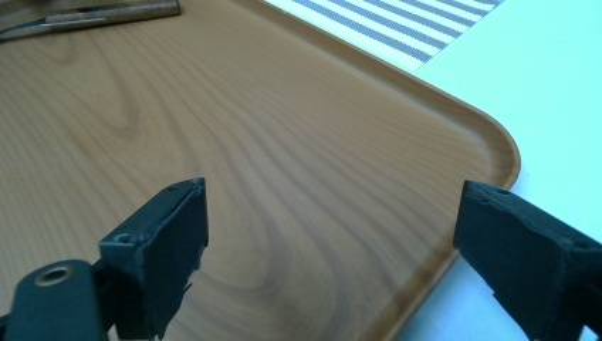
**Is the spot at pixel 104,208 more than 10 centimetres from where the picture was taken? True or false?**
True.

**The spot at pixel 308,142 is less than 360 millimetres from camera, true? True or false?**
True.

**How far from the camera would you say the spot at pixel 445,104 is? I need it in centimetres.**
The camera is 17.7 centimetres from the spot at pixel 445,104.

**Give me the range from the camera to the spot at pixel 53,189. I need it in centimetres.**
About 15.5 centimetres.

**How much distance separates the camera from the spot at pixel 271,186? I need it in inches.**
The camera is 6.0 inches from the spot at pixel 271,186.

